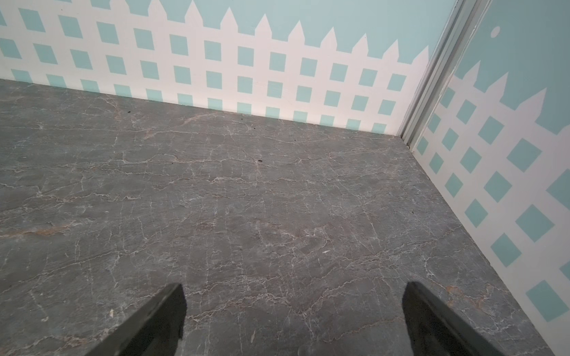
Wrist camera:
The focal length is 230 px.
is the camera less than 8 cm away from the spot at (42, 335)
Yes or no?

no

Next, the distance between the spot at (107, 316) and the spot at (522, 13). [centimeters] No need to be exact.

55 cm

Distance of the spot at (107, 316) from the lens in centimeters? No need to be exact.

18 cm

